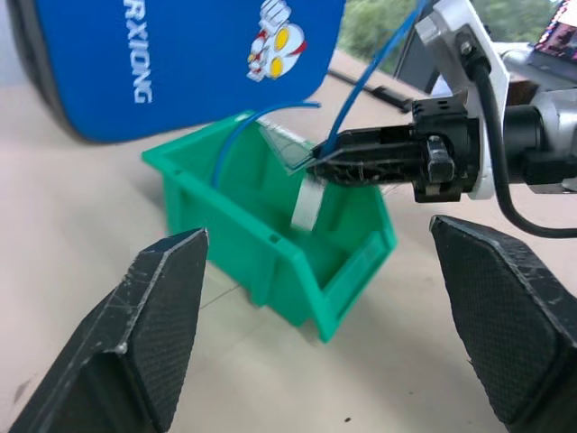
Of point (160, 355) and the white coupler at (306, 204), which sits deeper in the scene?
The white coupler at (306, 204).
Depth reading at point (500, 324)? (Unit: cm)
7.0 centimetres.
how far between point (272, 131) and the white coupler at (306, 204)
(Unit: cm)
7.2 centimetres.
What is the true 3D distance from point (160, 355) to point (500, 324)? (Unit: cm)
6.6 centimetres.
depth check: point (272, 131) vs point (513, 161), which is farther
Point (272, 131).
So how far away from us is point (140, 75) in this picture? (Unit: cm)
30.8 centimetres.
